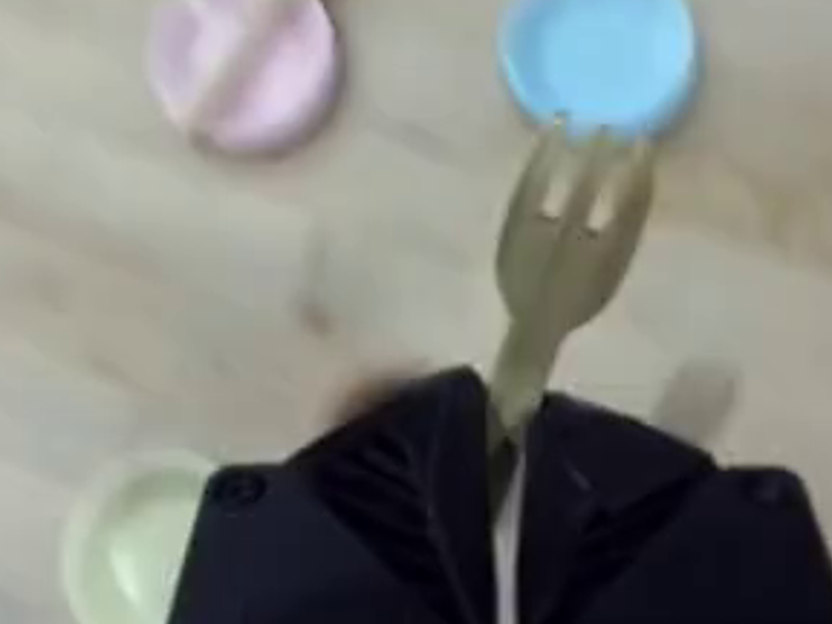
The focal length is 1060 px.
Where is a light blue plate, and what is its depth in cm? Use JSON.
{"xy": [596, 36], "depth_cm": 43.5}
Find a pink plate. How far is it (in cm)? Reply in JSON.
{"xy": [275, 108], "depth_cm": 43.8}
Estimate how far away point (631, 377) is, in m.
0.41
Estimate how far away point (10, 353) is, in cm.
43.7
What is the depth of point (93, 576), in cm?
40.6
